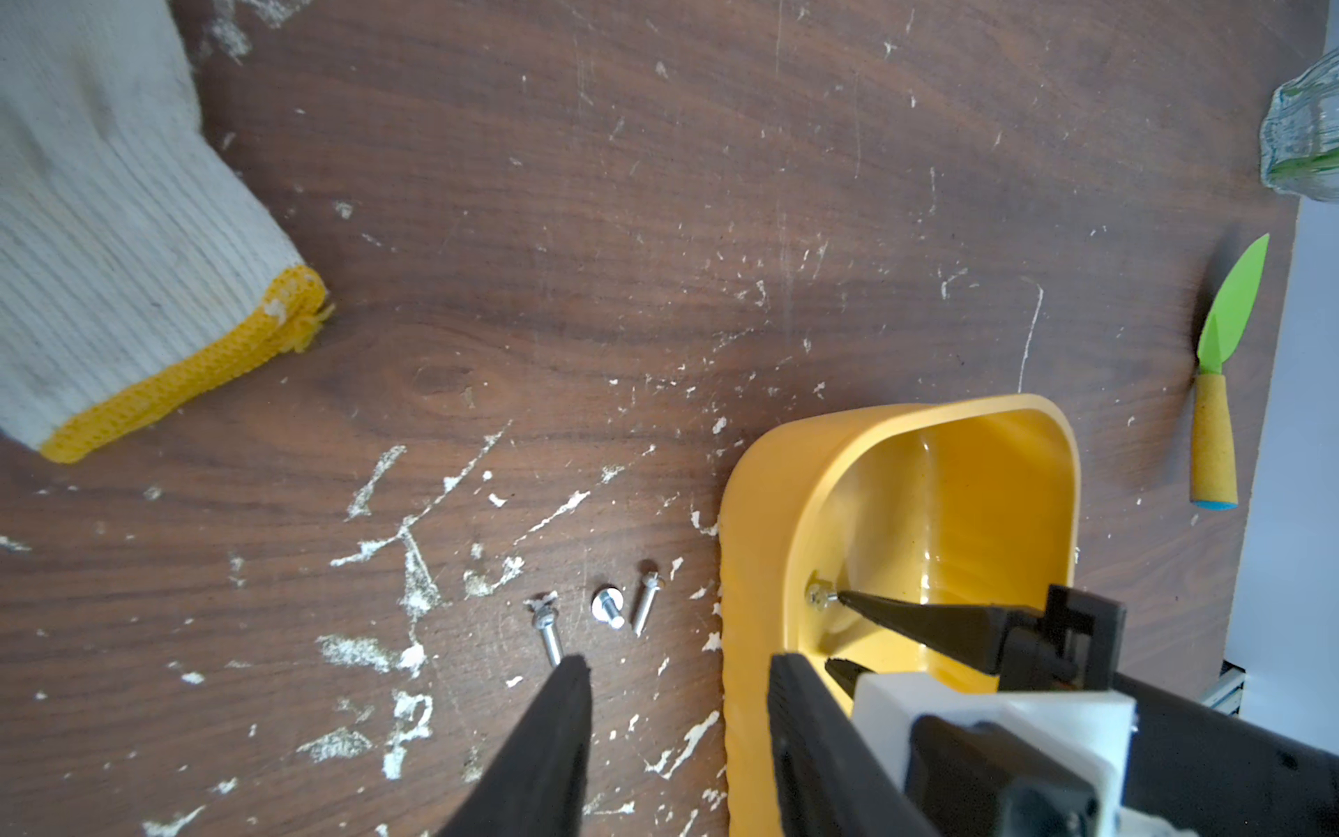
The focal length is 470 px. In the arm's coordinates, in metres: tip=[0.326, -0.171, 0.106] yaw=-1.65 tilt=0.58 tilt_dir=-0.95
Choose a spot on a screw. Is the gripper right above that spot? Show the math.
Screw: pixel (653, 577)
Where the gripper would land: (565, 530)
Error right in the image ~ 0.034 m
Error up in the image ~ -0.022 m
Image right, in the arm's axes = (cos(yaw), sin(yaw)) = (cos(-1.65), sin(-1.65)) = (-0.079, -0.997)
Image up, in the arm's axes = (-sin(yaw), cos(yaw)) = (0.997, -0.079)
Move = error right * image right + error up * image up = 0.034 * (-0.079, -0.997) + (-0.022) * (0.997, -0.079) = (-0.025, -0.032) m
New position = tip + move = (0.326, -0.171) + (-0.025, -0.032) = (0.301, -0.203) m
Distance to move = sqrt((-0.025)**2 + (-0.032)**2) = 0.041 m
Lined up (within 0.02 m)? 0.041 >= 0.02, so no
